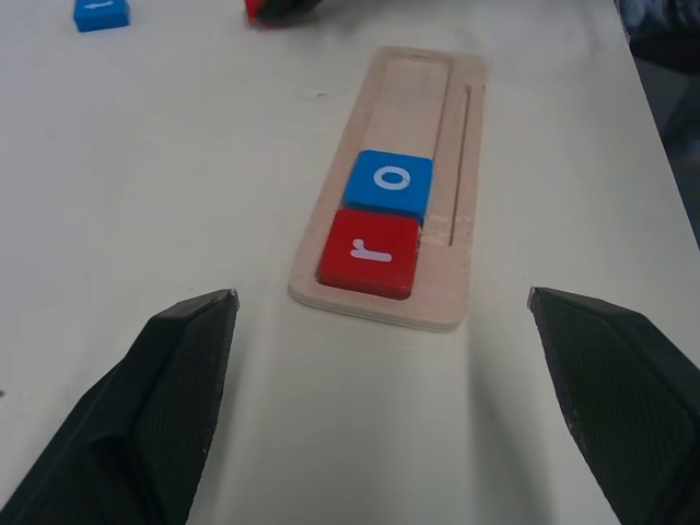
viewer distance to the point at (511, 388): 13 cm.
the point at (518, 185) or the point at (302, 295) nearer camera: The point at (302, 295).
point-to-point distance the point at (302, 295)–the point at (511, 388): 7 cm.
